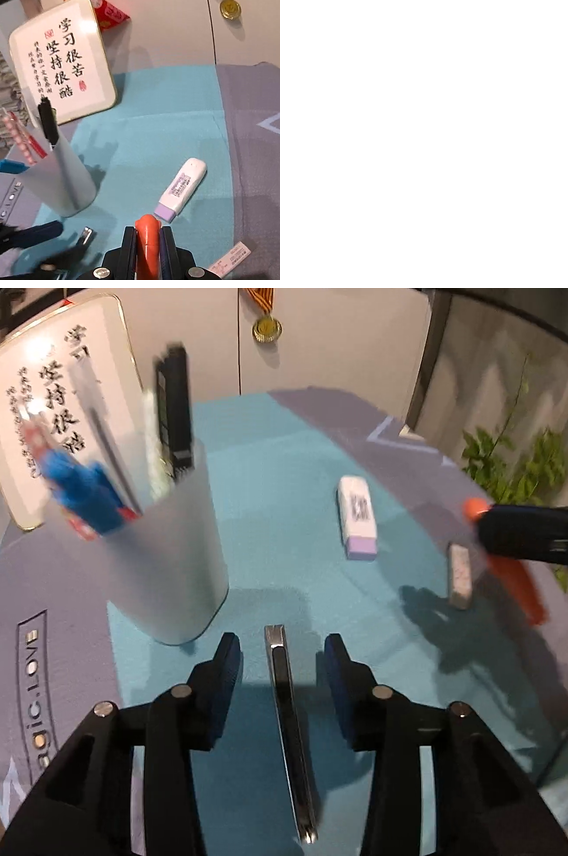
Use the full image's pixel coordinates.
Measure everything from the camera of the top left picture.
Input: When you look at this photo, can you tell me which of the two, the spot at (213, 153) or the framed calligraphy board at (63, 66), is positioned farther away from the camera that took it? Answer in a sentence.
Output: Of the spot at (213, 153) and the framed calligraphy board at (63, 66), the camera is farther from the framed calligraphy board at (63, 66).
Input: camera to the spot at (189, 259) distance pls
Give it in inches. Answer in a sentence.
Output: Along the camera's viewing axis, the spot at (189, 259) is 3.2 in out.
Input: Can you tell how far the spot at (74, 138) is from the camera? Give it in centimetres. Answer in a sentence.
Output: The spot at (74, 138) sits 35.1 cm from the camera.
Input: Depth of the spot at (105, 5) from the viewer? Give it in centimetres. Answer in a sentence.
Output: From the viewpoint of this photo, the spot at (105, 5) is 48.5 cm away.
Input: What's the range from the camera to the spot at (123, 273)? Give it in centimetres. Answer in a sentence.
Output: Measured from the camera, the spot at (123, 273) is 7.3 cm away.
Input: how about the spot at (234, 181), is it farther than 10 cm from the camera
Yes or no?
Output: Yes
